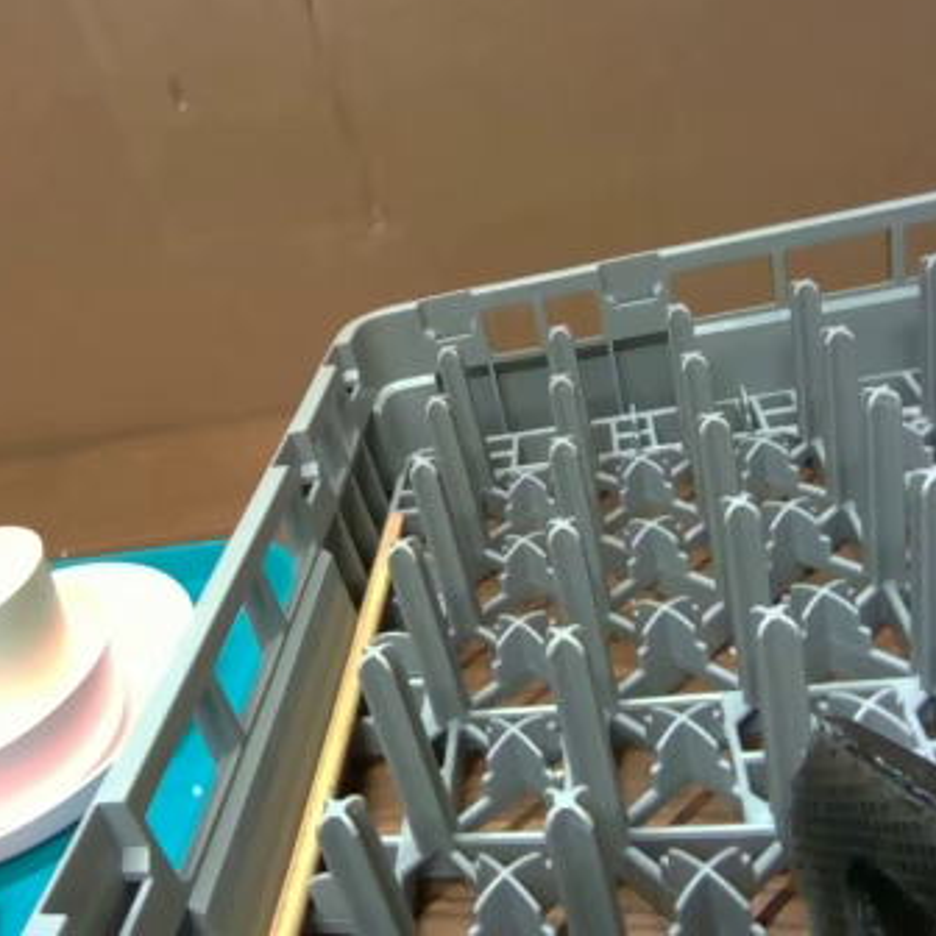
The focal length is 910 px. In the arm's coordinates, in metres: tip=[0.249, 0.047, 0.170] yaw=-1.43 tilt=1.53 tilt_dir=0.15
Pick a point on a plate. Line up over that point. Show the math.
Plate: at (104, 700)
Going straight down, the gripper lands: below the picture
Gap right in the picture: about -0.154 m
Gap up in the picture: about 0.206 m
Picture right, in the arm's axes = (cos(yaw), sin(yaw)) = (cos(-1.43), sin(-1.43)) = (0.140, -0.990)
Picture up, in the arm's axes = (-sin(yaw), cos(yaw)) = (0.990, 0.140)
Move = gap right * picture right + gap up * picture up = -0.154 * (0.140, -0.990) + 0.206 * (0.990, 0.140) = (0.182, 0.181) m
Target = tip + move = (0.249, 0.047) + (0.182, 0.181) = (0.431, 0.228) m
Length of the move = sqrt(0.182^2 + 0.181^2) = 0.257 m
Lined up before the move (within 0.02 m)? 0.257 >= 0.02, so no
